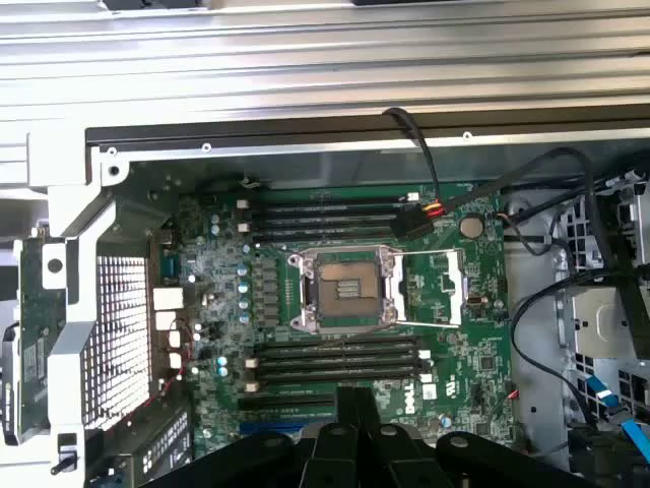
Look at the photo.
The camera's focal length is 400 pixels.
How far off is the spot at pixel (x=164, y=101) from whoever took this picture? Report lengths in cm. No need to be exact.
Roughly 38cm.
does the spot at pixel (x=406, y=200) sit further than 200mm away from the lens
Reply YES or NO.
YES.
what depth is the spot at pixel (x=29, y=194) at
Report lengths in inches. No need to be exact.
15in, roughly.
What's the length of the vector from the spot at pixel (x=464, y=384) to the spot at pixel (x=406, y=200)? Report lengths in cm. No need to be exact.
About 17cm.
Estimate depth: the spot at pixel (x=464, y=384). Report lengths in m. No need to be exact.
0.35m, roughly.
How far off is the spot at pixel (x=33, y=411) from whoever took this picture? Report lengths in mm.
Looks like 303mm.
